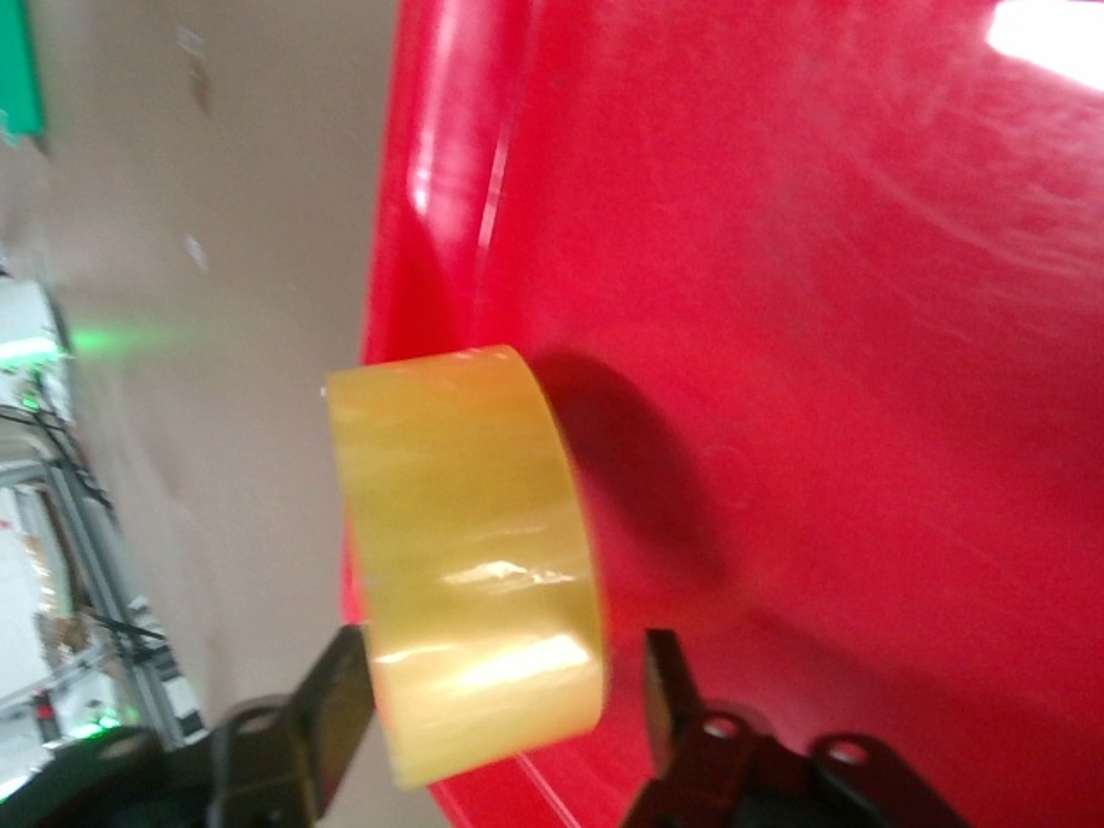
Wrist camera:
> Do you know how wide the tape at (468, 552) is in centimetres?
4.6
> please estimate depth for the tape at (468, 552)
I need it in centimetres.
13.2
